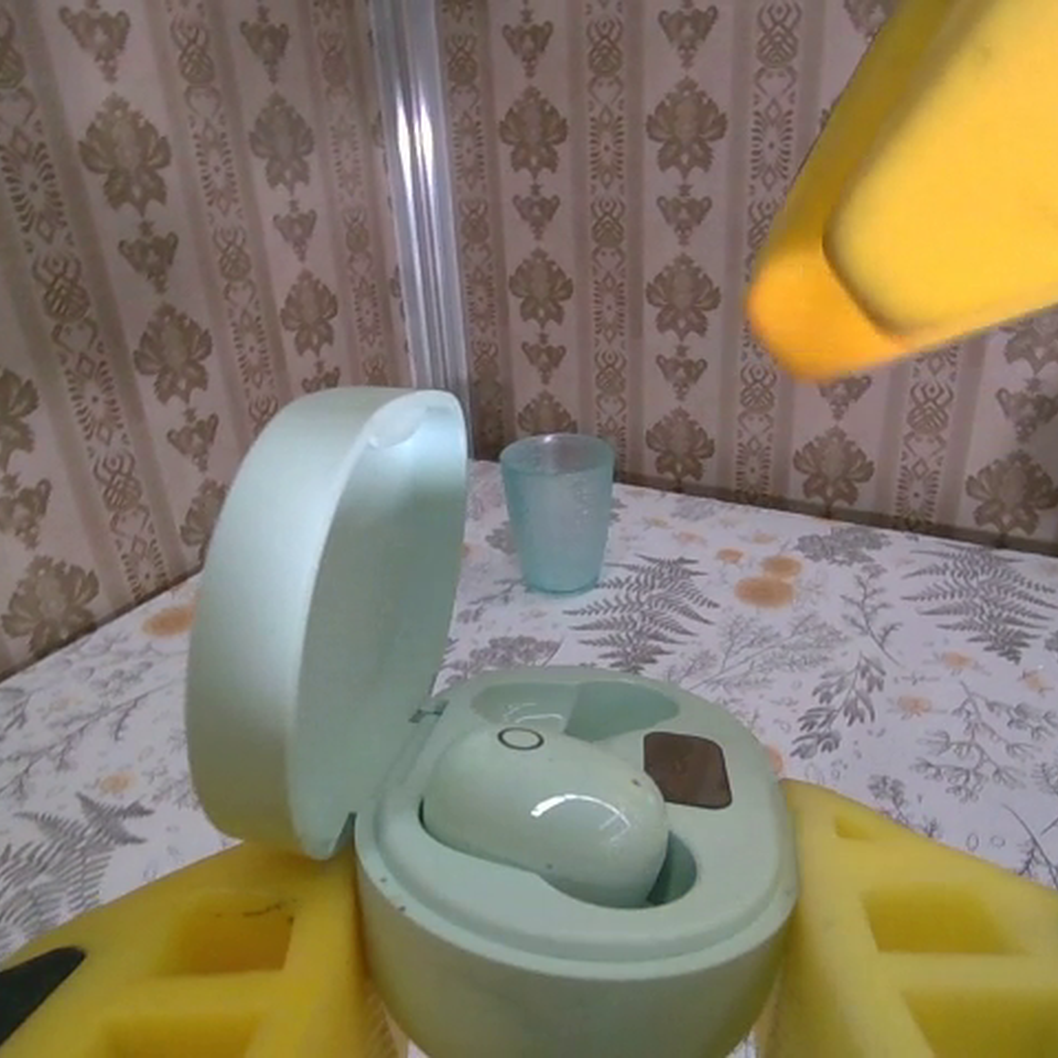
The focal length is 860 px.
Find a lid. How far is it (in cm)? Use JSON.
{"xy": [325, 519], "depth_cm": 5.9}
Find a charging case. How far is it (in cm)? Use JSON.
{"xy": [320, 726], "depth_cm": 7.1}
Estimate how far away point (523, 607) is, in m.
0.59
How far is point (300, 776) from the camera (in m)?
0.06
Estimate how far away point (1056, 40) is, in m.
0.07
